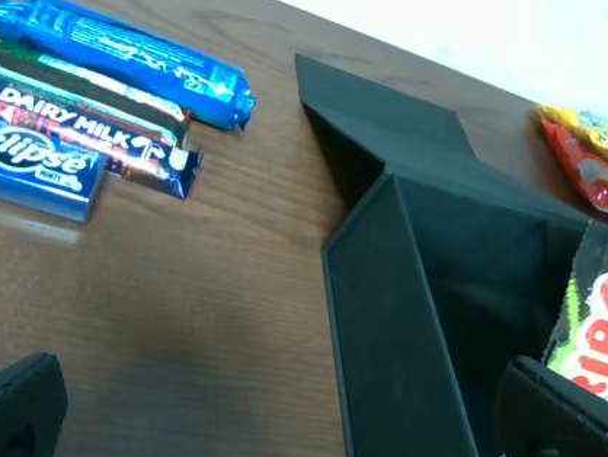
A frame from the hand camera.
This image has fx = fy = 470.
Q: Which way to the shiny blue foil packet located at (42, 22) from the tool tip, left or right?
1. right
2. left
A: 2
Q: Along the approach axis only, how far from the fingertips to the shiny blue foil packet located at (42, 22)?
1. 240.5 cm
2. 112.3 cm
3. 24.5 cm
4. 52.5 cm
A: 3
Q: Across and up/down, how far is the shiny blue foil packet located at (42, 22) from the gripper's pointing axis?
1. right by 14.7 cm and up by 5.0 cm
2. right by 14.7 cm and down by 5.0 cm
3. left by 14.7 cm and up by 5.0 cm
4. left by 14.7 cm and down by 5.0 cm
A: 3
